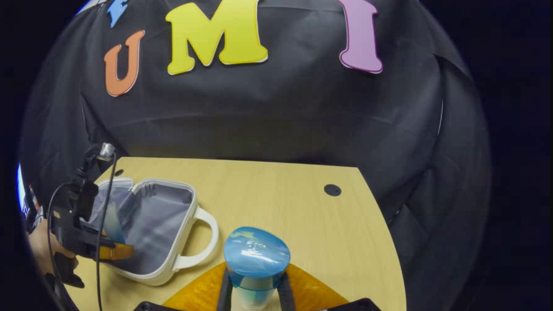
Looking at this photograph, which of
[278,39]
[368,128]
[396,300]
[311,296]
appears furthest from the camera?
[368,128]

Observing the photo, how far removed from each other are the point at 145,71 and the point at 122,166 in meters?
0.48

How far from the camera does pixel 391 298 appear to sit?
0.828ft

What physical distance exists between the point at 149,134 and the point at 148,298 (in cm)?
69.1

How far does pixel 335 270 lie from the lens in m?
0.33

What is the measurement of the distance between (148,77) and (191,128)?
290mm

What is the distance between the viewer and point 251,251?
104 millimetres

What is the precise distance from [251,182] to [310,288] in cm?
52.6

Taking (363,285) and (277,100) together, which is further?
(277,100)

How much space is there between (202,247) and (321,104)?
578mm

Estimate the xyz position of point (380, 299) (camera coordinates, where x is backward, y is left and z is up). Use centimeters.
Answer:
(-25.5, -21.7, -29.0)

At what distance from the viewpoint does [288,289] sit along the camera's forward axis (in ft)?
0.30

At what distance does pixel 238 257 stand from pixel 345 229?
40.6 centimetres

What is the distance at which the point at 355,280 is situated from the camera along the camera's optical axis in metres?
0.30

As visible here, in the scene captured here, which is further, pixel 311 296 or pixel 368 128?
pixel 368 128

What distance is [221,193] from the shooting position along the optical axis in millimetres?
553

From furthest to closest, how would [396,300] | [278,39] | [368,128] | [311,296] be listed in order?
[368,128], [278,39], [396,300], [311,296]

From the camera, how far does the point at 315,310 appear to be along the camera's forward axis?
68 millimetres

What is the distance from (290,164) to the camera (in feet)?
2.34

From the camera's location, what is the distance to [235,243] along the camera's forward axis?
108 mm

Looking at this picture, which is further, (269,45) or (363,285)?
(269,45)

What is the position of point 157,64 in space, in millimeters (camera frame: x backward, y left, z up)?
(-565, 393, 392)

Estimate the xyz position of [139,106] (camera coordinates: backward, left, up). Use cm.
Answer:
(-64.8, 51.6, 24.7)
